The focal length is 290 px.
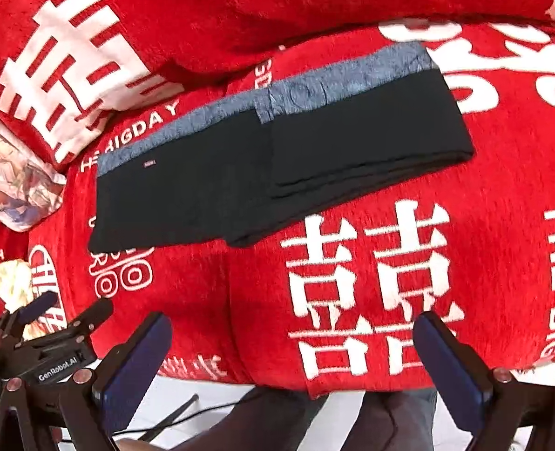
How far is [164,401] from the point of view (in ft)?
3.361

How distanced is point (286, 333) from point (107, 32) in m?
0.488

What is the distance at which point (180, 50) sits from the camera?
345mm

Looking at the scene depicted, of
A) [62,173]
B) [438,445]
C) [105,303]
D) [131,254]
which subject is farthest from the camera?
[438,445]

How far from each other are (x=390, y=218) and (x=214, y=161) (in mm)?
245

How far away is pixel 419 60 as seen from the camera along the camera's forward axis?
10.35 inches

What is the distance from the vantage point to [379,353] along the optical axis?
0.305m

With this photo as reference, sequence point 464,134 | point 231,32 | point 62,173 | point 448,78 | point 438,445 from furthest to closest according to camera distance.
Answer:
point 438,445, point 62,173, point 231,32, point 448,78, point 464,134

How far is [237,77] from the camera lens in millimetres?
429

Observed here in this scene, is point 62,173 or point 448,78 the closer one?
point 448,78

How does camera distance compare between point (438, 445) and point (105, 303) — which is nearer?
point (105, 303)

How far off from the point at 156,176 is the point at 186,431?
46.21 inches

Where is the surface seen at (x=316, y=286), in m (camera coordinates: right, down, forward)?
(0.046, 0.071, 0.328)

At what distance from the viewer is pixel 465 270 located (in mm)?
266

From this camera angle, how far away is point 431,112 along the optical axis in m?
0.259

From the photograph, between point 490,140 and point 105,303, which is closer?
point 105,303

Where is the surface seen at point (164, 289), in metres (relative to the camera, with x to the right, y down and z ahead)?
(-0.177, 0.099, 0.414)

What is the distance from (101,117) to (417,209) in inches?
22.01

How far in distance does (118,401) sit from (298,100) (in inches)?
13.11

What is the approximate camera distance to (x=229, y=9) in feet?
0.970

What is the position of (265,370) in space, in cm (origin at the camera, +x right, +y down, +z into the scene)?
(-1.9, 20.8, 37.6)

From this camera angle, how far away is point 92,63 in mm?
327

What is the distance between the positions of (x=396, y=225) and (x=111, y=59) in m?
0.461
